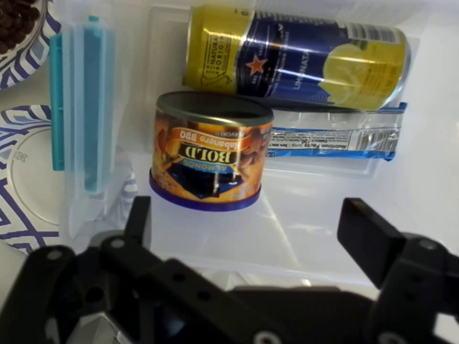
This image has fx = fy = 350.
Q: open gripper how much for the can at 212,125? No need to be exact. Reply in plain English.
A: Something like 8cm.
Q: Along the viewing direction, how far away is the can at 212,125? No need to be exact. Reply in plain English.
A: Around 21cm.
